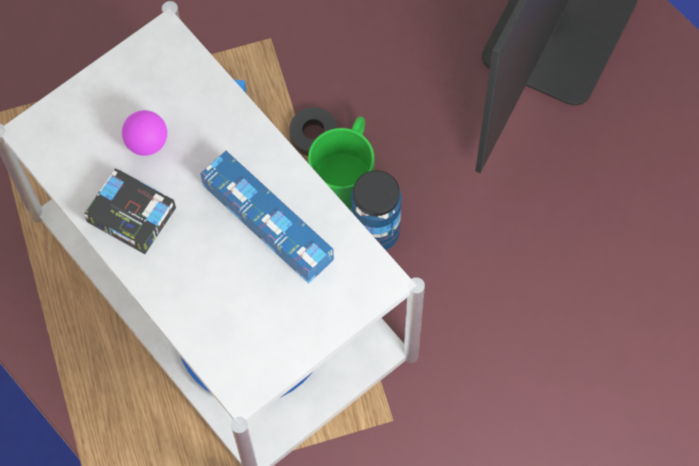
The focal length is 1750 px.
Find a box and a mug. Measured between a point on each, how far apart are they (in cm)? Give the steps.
Box: pixel (129, 210), depth ≈ 212.9 cm
Mug: pixel (342, 159), depth ≈ 249.1 cm
Offset in the image plane ≈ 26.9 cm
Depth offset = 249.1 - 212.9 = 36.2 cm
Distance = sqrt(offset in the image plane^2 + depth offset^2) = sqrt(26.9^2 + 36.2^2) = 45.1 cm
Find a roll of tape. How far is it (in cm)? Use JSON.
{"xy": [306, 121], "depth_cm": 249.7}
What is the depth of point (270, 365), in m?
2.086
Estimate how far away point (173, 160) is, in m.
2.184
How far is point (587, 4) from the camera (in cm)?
257.1
